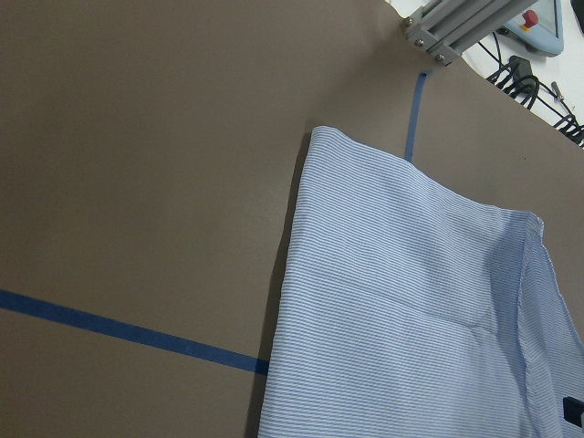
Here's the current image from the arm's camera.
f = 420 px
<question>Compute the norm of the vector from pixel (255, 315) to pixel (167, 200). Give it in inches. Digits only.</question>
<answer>4.3</answer>
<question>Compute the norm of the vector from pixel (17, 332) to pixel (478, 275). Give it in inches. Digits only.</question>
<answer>15.7</answer>
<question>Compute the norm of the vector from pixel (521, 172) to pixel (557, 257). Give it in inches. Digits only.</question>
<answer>4.6</answer>
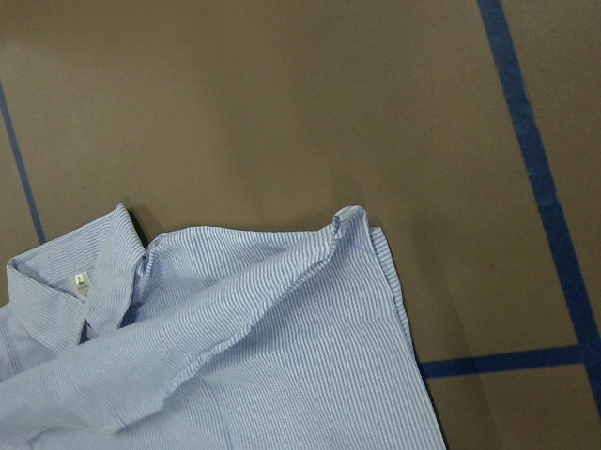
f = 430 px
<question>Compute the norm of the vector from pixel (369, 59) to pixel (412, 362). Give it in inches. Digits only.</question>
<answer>6.8</answer>
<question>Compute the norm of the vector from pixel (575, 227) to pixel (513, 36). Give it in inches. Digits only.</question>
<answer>3.9</answer>
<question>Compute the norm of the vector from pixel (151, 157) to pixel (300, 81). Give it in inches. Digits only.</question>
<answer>5.2</answer>
